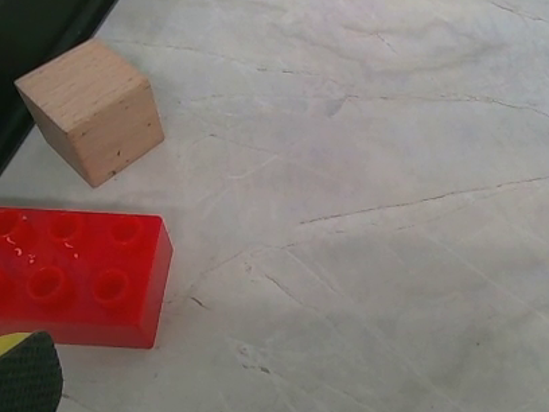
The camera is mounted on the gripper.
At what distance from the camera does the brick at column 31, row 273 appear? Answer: The camera is 14.2 cm from the brick at column 31, row 273.
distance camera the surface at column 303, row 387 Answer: The depth is 14.4 cm.
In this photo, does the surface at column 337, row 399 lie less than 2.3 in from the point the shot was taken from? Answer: No.
